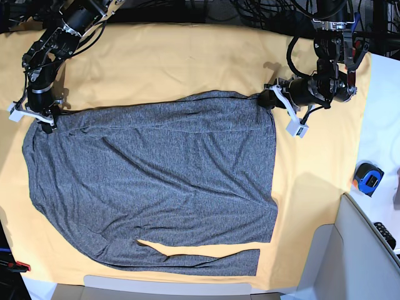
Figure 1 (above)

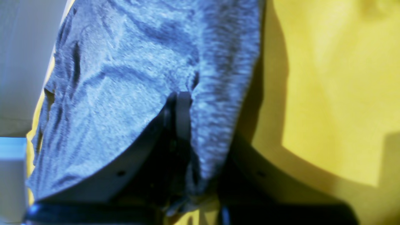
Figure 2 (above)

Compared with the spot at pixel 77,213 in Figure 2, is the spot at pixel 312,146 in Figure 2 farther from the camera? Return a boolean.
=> True
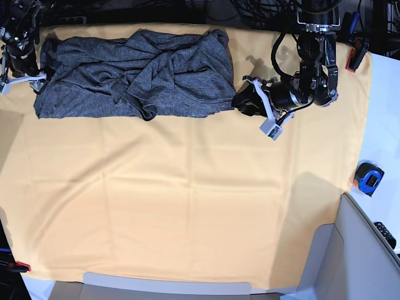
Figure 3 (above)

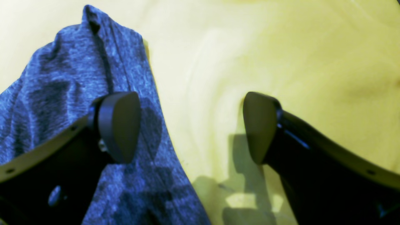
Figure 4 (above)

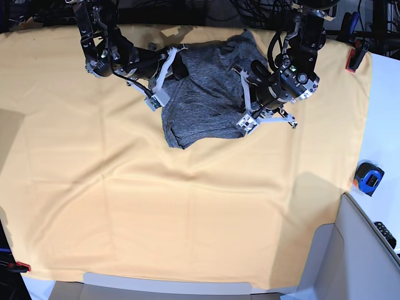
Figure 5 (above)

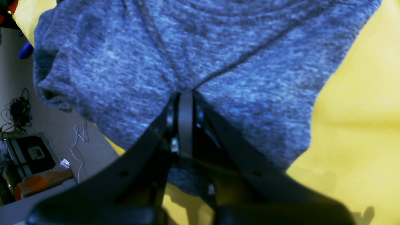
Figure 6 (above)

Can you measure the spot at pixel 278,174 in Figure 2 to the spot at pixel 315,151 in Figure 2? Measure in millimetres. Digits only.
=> 35
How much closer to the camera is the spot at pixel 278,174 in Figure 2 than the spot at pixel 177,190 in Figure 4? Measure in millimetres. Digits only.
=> 57
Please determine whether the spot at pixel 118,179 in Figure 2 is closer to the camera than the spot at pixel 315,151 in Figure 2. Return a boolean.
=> True
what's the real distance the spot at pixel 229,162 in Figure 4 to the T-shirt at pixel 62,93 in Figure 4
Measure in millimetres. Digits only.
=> 134
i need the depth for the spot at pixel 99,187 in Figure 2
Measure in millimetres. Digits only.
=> 51
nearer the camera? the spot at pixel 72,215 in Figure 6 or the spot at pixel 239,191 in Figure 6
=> spot at pixel 72,215 in Figure 6
